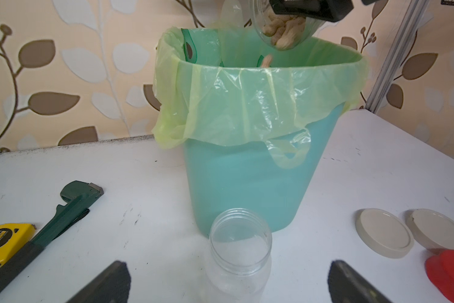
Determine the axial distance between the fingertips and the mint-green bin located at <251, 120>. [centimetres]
About 10.0 centimetres
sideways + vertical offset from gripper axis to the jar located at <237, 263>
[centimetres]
0.7 centimetres to the right; 7.9 centimetres down
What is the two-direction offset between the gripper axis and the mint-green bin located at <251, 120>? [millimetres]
18 millimetres to the right; 37 millimetres up
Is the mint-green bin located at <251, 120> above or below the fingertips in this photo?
Above
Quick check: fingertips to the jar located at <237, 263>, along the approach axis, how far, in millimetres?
About 62 millimetres
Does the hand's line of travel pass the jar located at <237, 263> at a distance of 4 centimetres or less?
No
